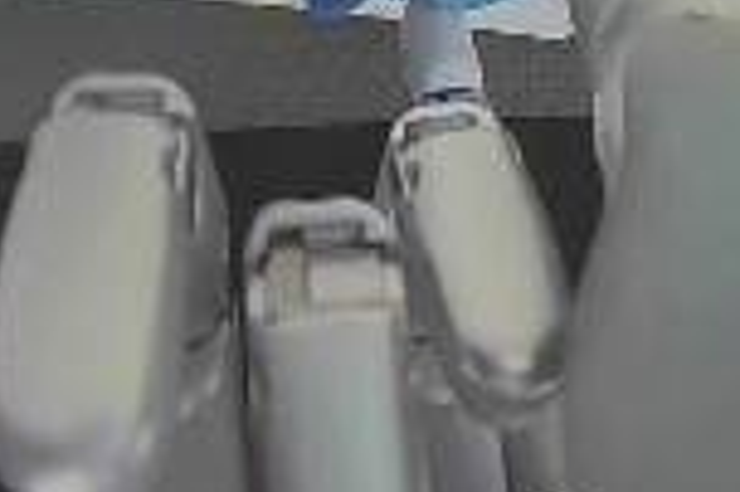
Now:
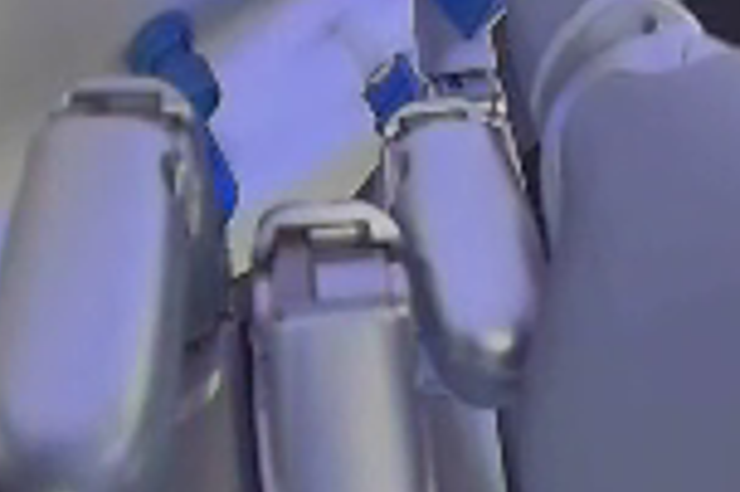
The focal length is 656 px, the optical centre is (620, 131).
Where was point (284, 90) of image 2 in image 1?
out of view
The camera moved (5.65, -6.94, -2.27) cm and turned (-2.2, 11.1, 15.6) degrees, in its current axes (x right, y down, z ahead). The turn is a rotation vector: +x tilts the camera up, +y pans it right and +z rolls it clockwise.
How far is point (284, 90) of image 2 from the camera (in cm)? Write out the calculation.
Same point in image 1: out of view, so can't triangulate
Estimated depth ≈ 16.9 cm
